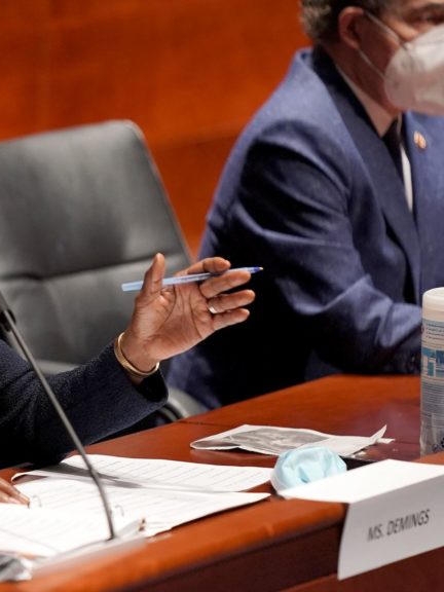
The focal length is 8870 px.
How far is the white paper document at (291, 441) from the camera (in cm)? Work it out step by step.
Edges: (197, 439), (392, 441)
Real span across the view ≈ 24.2 cm
Apparent span = √((392 - 197)² + (441 - 439)²) = 195 px
Depth = focal length · real span / apparent span = 8870 · 24.2 / 195 = 1100.8 cm
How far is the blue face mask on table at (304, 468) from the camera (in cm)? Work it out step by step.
Edges: (270, 481), (343, 459)
Real span across the view ≈ 9.2 cm
Apparent span = √((343 - 270)² + (481 - 459)²) = 76 px
Depth = focal length · real span / apparent span = 8870 · 9.2 / 76 = 1073.7 cm
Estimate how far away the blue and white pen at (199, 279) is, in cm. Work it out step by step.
Edges: (120, 288), (263, 270)
Real span across the view ≈ 17.7 cm
Apparent span = √((263 - 120)² + (288 - 270)²) = 144 px
Depth = focal length · real span / apparent span = 8870 · 17.7 / 144 = 1090.3 cm
